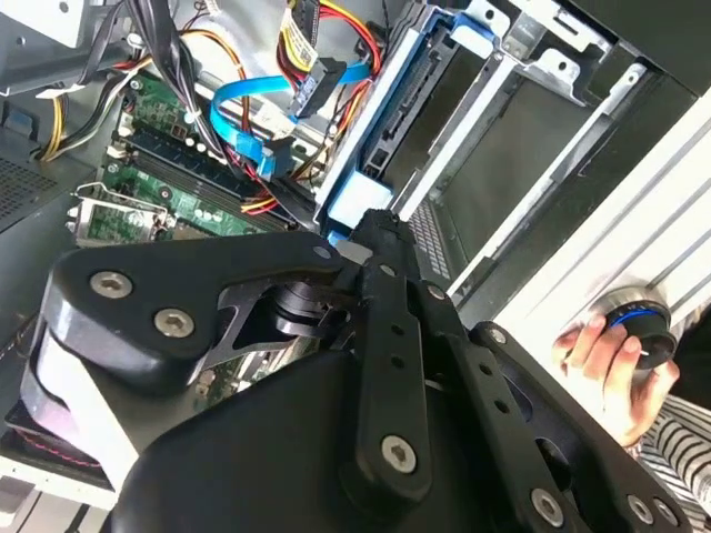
Is the camera more than 400 mm away from the point at column 273, row 114? Write 1 for yes and 0 for no. 0
How far does the point at column 88, row 355 lie from the point of view of this shot? 66 mm.
How much more distant from the viewpoint is the point at column 523, row 203 than the point at column 473, row 412? 114 mm.
Distance from the point at column 452, row 378 to the point at column 88, row 355? 68 mm.
How distant is the point at column 656, row 509 from the point at column 473, row 412? 38 mm.
